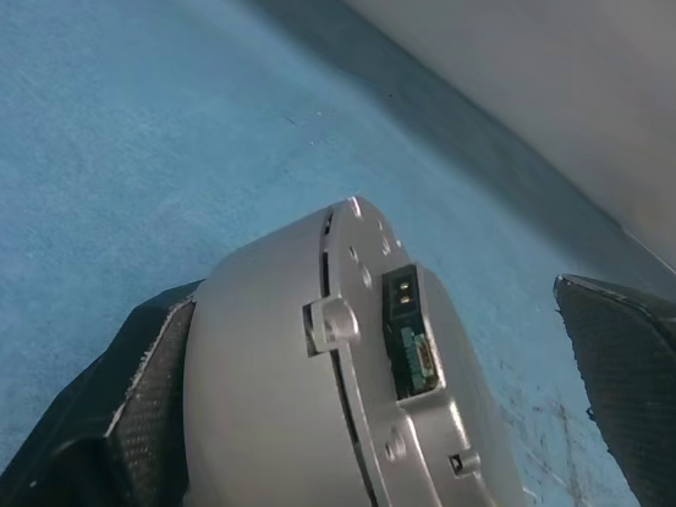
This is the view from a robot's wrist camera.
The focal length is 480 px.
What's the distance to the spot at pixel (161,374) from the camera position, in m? Around 0.07 m.
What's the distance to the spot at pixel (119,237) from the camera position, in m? Around 0.13 m.
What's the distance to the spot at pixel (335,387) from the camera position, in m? Around 0.07 m.
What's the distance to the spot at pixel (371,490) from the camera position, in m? Around 0.06 m.
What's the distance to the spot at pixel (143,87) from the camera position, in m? Around 0.18 m.
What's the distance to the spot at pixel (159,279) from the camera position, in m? Around 0.13 m.
